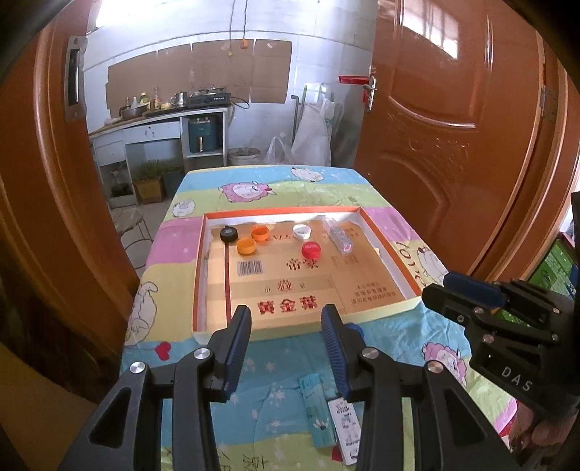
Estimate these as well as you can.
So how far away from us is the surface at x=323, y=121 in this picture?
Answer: ~127.0 cm
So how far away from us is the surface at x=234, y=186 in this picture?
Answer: ~52.2 cm
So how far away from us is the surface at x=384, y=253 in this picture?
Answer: ~35.5 cm
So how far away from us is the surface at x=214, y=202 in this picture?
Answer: ~45.8 cm
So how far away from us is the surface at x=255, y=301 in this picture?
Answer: ~27.8 cm
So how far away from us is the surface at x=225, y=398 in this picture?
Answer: ~6.5 cm
